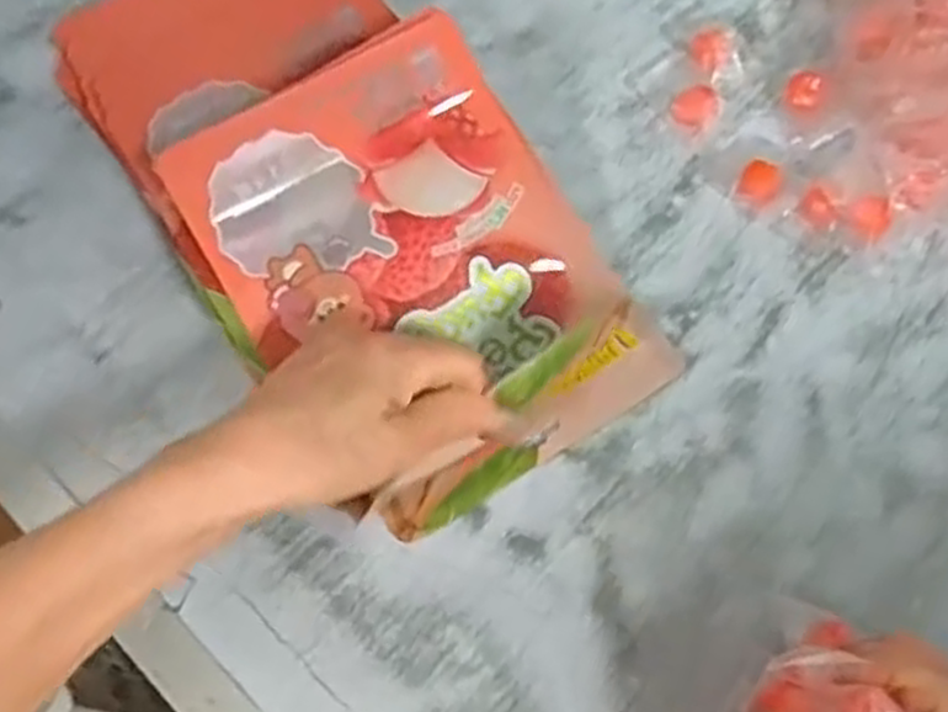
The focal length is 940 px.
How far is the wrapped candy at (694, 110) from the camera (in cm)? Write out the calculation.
Endpoints: (669, 108), (719, 108)
Real size ≈ 2.6 cm
Size in pixels = 719 − 669 = 50 px
Distance from the camera = focal length × real size / size in pixels = 940 × 2.6 / 50 = 48.9 cm
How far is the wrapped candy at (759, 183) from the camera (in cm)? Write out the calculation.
Endpoints: (770, 161), (749, 204)
Real size ≈ 2.4 cm
Size in pixels = √((770 − 749)² + (204 − 161)²) = 48 px
Distance from the camera = focal length × real size / size in pixels = 940 × 2.4 / 48 = 47.0 cm
